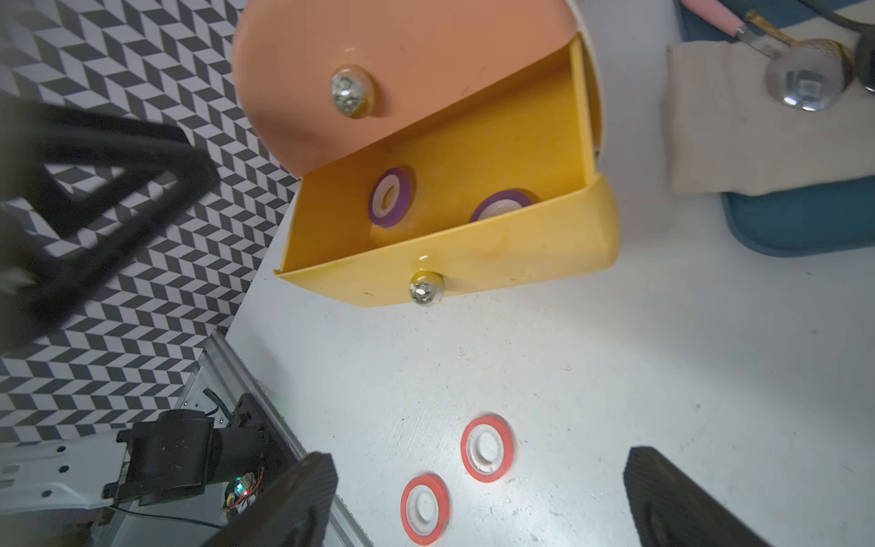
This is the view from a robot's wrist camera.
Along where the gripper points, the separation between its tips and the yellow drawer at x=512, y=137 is 0.200 m.
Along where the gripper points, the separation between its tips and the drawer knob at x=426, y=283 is 0.104 m.
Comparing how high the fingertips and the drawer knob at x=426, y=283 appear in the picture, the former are lower.
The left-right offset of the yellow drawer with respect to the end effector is 0.038 m right.
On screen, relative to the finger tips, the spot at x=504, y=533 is lower.
